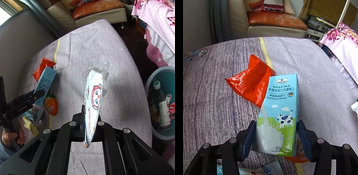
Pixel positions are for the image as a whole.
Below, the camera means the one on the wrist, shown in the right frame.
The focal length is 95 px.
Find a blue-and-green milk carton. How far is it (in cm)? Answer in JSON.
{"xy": [279, 113], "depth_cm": 11.2}
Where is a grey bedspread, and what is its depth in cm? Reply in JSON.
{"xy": [201, 107], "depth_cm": 14.2}
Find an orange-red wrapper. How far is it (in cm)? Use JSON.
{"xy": [249, 82], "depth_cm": 15.0}
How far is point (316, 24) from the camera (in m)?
1.097
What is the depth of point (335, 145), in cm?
15.1
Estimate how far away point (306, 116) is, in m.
0.171
